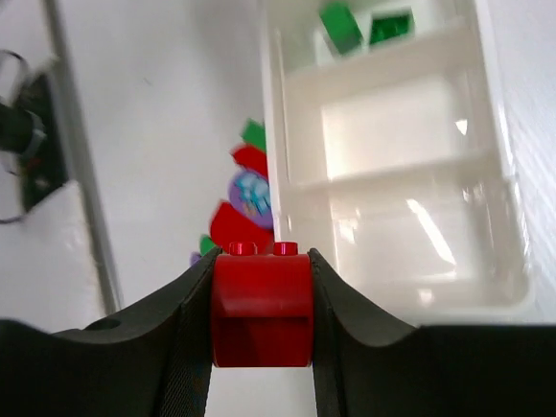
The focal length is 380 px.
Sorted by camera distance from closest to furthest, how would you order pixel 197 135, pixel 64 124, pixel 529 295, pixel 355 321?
pixel 355 321, pixel 529 295, pixel 197 135, pixel 64 124

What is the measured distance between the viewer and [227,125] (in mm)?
398

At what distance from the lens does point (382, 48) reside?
263mm

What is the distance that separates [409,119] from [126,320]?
0.284 m

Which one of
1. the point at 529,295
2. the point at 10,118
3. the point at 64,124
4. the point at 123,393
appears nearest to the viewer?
the point at 123,393

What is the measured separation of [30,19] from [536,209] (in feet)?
2.400

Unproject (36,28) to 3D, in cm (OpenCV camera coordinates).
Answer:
(-37.5, -28.0, 58.5)

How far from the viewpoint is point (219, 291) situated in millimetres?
117

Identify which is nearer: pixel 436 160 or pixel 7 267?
pixel 436 160

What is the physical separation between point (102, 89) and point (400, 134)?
1.311 feet

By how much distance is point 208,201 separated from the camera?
39.7 centimetres

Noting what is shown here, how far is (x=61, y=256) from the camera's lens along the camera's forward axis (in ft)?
1.624

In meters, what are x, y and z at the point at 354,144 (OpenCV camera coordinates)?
(0.066, -0.056, 0.327)

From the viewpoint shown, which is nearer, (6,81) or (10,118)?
(10,118)

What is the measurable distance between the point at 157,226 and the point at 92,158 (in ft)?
0.507

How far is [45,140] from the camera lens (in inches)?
21.03

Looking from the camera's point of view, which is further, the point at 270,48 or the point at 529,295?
the point at 270,48

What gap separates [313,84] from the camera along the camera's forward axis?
0.305 m

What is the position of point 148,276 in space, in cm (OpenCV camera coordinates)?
(-14.7, 7.7, 42.4)

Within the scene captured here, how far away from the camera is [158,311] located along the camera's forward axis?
0.086 m

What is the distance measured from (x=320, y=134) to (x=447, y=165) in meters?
0.109

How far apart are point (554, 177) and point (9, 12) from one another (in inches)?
31.58

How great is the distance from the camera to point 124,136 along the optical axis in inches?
18.55
